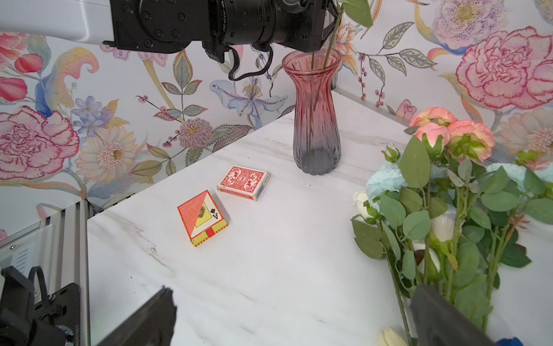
The estimated depth of the vase seen at (314, 118) from the camera is 43 cm.
The estimated depth of the table seen at (271, 290) from the camera is 37 cm.
The estimated depth of the spot at (64, 85) from the camera is 48 cm.
The estimated depth of the spot at (216, 92) from the camera is 64 cm.
